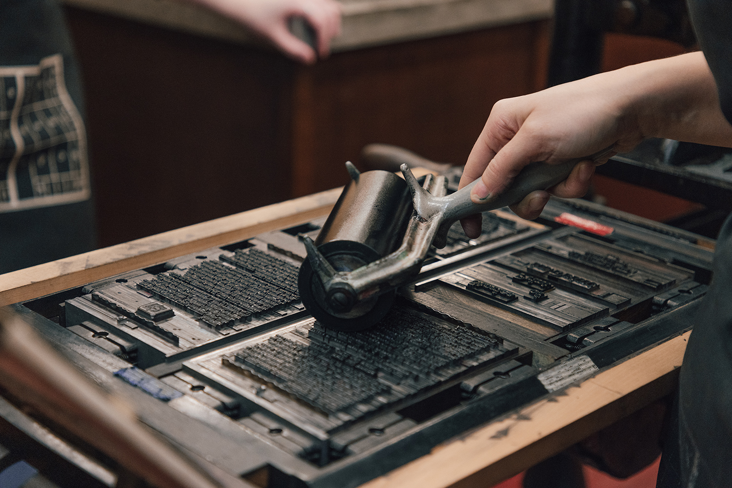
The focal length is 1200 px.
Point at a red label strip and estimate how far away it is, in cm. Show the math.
Pixel: (584, 224)
Opposite edges: (554, 217), (612, 232)
Size in the image = √((612 - 554)² + (232 - 217)²) = 60 px
Real size ≈ 5.5 cm
Depth = focal length · real size / size in the image = 1200 · 5.5 / 60 = 110.0 cm
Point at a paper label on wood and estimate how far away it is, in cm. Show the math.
Pixel: (567, 373)
Opposite edges: (541, 382), (594, 363)
Size in the image = √((594 - 541)² + (382 - 363)²) = 56 px
Real size ≈ 3.9 cm
Depth = focal length · real size / size in the image = 1200 · 3.9 / 56 = 83.6 cm
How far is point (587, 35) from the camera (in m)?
1.270
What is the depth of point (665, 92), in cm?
86.0
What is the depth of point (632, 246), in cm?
106.9
